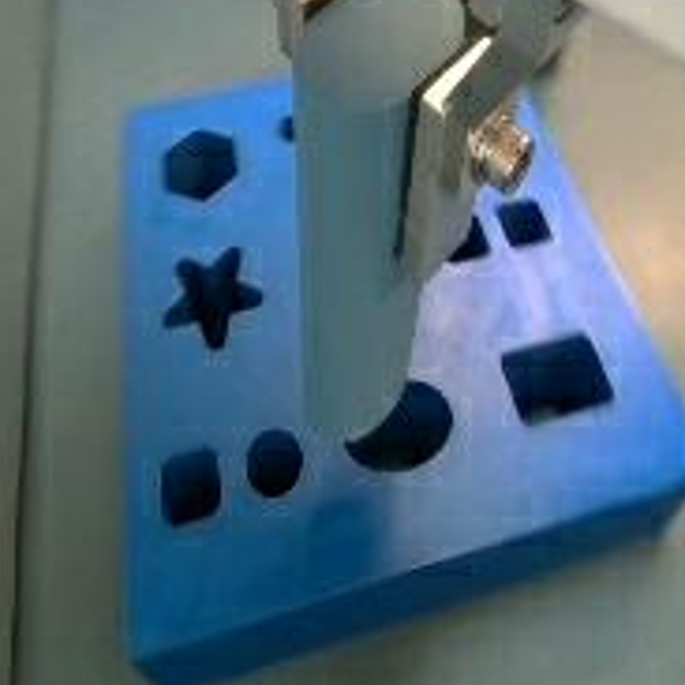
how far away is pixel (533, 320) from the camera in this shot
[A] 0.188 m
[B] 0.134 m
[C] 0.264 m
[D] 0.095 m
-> [C]
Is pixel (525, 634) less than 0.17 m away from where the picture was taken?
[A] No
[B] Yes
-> [A]
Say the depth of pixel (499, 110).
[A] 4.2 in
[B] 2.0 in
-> [A]
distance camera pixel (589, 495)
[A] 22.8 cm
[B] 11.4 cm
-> [A]
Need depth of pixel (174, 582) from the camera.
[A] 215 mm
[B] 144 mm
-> [A]
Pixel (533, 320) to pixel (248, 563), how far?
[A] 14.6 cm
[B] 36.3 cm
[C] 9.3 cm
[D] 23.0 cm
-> [A]
